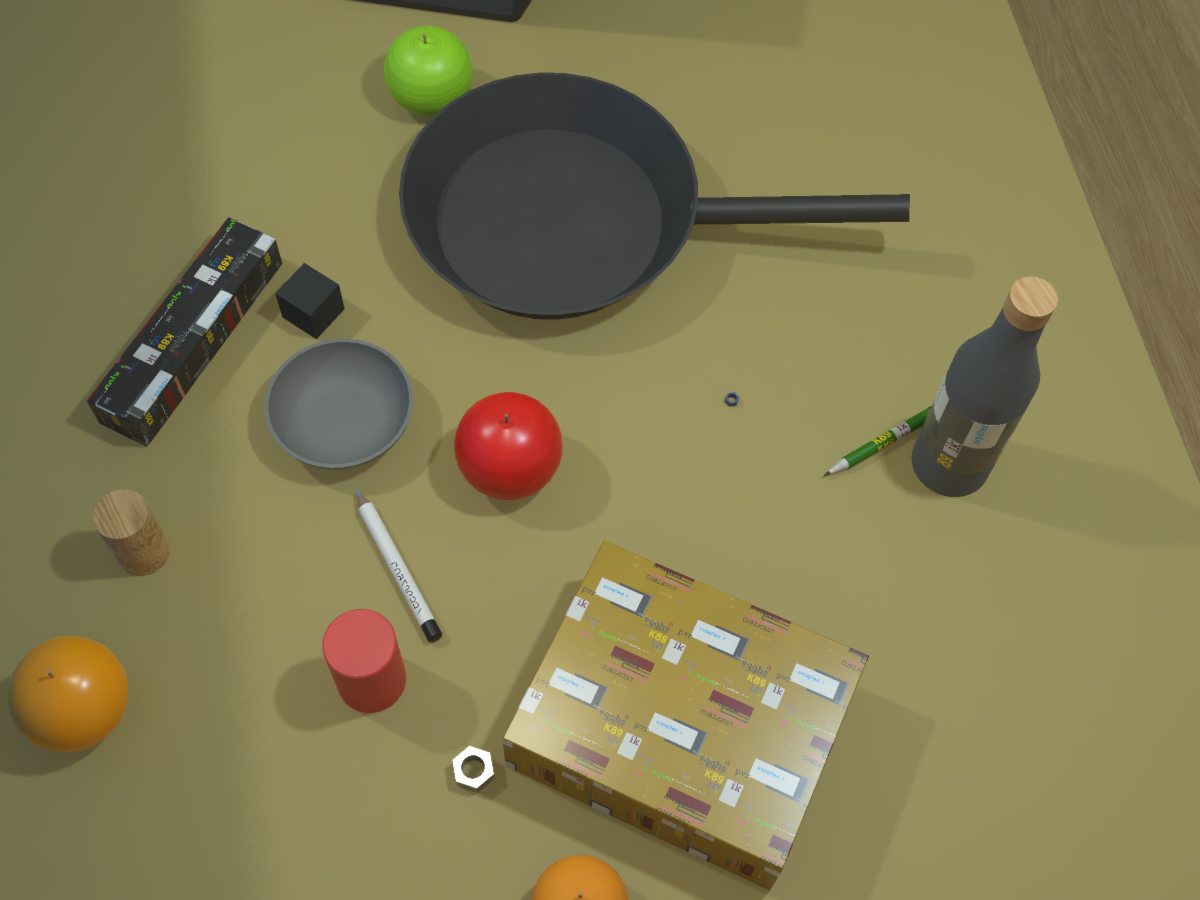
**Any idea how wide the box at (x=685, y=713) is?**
19.6 centimetres

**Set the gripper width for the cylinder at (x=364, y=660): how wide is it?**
4.7 centimetres

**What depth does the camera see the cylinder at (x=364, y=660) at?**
100.0 centimetres

